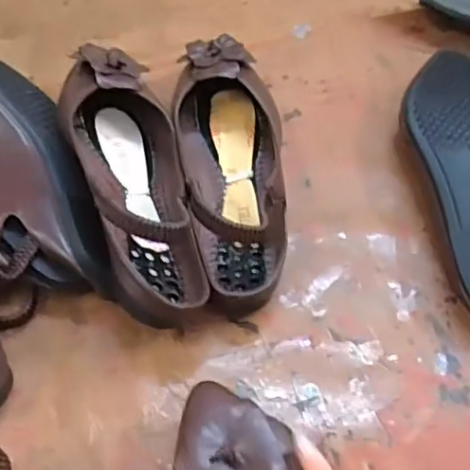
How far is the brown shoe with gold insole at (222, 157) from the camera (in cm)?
47.0
